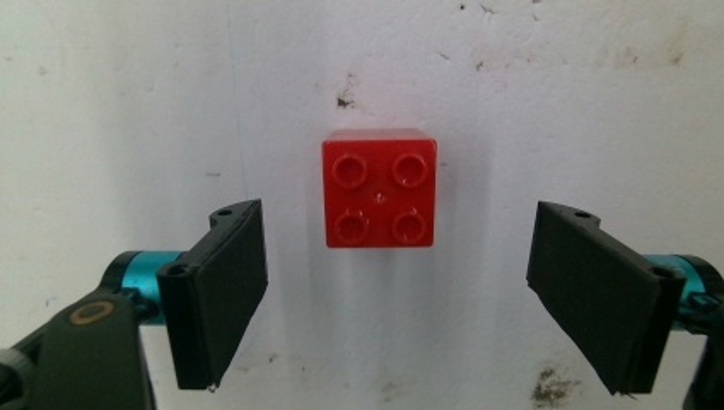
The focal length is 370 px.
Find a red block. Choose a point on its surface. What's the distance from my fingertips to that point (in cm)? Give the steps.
Where the fingertips would meet: at (393, 229), depth ≈ 11.4 cm
Red block: at (378, 161), depth ≈ 10.0 cm
Ahead = object depth - fingertip depth = 10.0 - 11.4 = -1.4 cm
Right of the fingertips ≈ -0.5 cm
Down from the fingertips ≈ -1.9 cm
Straight-line distance = √(ahead² + right² + down²) = √((-1.4)² + (-0.5)² + (-1.9)²) = 2.4 cm
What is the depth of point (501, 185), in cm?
14.3
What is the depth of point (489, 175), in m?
0.142
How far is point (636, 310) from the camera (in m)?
0.067
